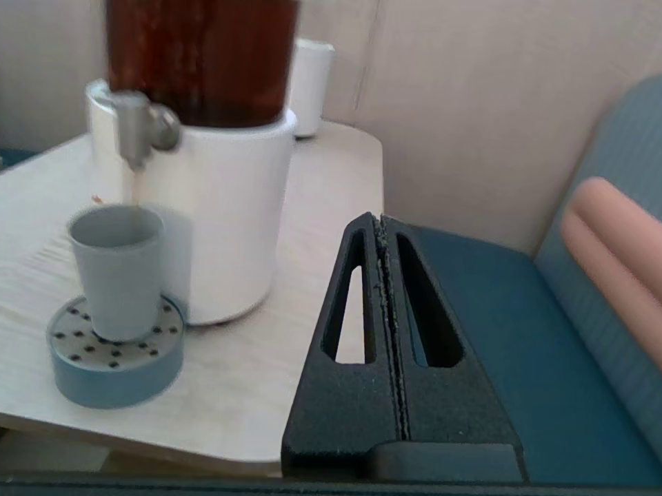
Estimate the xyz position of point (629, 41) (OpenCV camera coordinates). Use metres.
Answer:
(0.832, -0.575, 1.215)

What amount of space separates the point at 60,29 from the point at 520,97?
1.41 meters

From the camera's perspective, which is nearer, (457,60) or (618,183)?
(618,183)

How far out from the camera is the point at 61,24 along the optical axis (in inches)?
52.72

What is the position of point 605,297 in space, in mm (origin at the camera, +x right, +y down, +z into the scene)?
(696, 127, 1108)

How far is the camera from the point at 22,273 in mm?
539

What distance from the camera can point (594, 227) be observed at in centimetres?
118.2

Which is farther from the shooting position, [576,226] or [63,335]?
[576,226]

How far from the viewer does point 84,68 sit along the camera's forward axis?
140.8 centimetres

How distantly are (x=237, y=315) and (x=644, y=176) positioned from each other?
1085 mm

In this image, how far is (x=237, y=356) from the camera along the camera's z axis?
490 millimetres

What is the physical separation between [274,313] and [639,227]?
932 millimetres

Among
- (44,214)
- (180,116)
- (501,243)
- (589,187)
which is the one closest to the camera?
(180,116)

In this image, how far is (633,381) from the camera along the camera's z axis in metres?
1.01

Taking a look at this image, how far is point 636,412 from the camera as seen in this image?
3.192ft

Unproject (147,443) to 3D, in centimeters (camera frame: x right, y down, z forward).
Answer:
(-16.0, 17.0, 38.6)

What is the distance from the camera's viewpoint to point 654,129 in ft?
3.55

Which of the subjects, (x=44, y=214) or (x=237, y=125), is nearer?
(x=237, y=125)

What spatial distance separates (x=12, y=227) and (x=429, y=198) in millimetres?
1201

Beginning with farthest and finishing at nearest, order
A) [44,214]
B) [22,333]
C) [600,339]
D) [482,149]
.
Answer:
1. [482,149]
2. [600,339]
3. [44,214]
4. [22,333]

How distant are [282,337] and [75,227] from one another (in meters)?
0.25

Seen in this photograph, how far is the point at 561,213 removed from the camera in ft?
4.64

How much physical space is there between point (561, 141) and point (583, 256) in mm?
391
